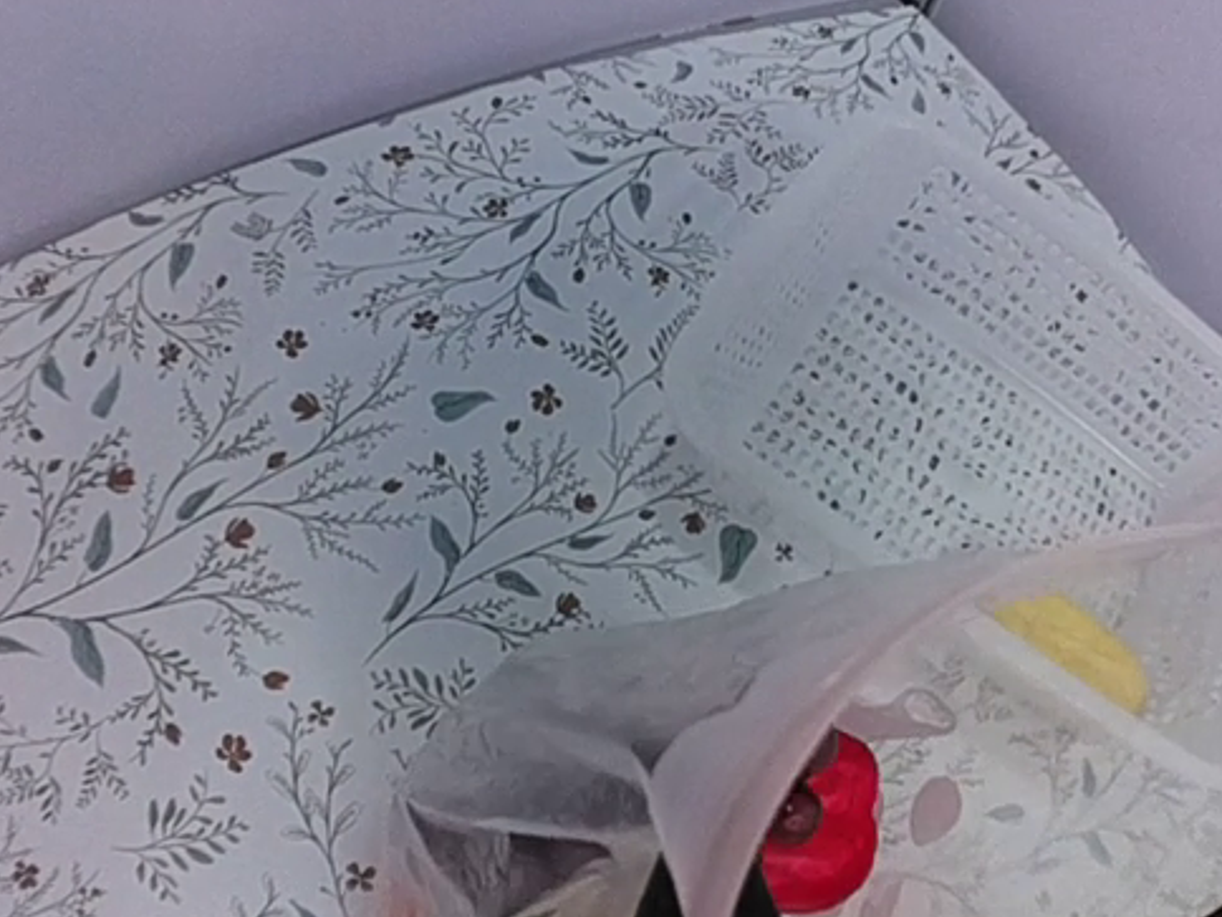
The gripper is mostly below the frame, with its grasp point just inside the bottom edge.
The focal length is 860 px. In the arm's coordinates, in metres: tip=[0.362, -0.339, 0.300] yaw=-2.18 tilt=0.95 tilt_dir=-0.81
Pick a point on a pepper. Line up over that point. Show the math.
Pepper: pixel (821, 842)
Going straight down, the gripper lands at: (533, 850)
Gap right in the image ≈ 0.080 m
Gap up in the image ≈ 0.004 m
Image right, in the arm's axes = (cos(yaw), sin(yaw)) = (cos(-2.18), sin(-2.18)) = (-0.572, -0.820)
Image up, in the arm's axes = (-sin(yaw), cos(yaw)) = (0.820, -0.572)
Move = gap right × image right + gap up × image up = 0.080 × (-0.572, -0.820) + 0.004 × (0.820, -0.572) = (-0.042, -0.068) m
Target = tip + move = (0.362, -0.339) + (-0.042, -0.068) = (0.320, -0.407) m
Length of the move = √((-0.042)² + (-0.068)²) = 0.080 m
Already lined up (within 0.02 m)? 0.080 ≥ 0.02, so no
